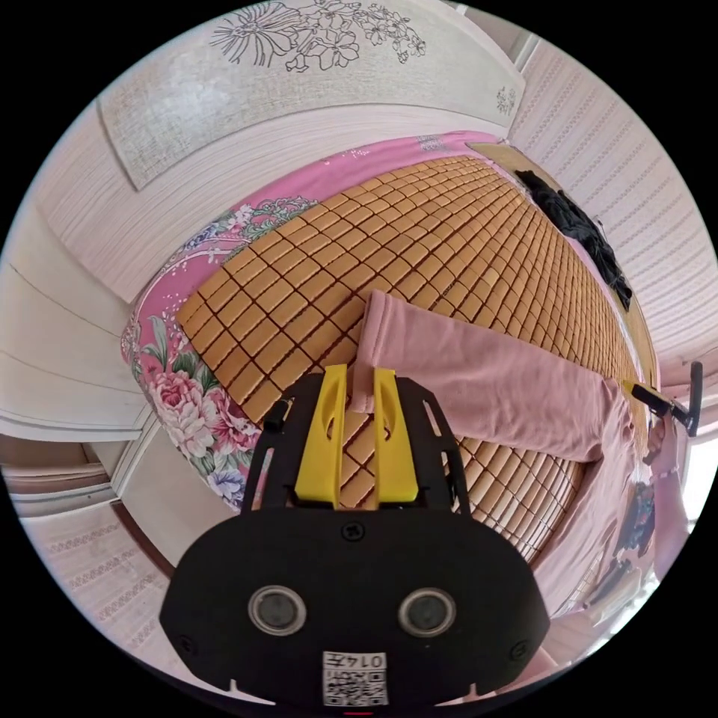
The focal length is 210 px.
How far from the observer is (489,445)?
21.8 cm

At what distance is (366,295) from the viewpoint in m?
0.234

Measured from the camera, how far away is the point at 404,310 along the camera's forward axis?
220 mm

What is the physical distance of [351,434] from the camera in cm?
19.9
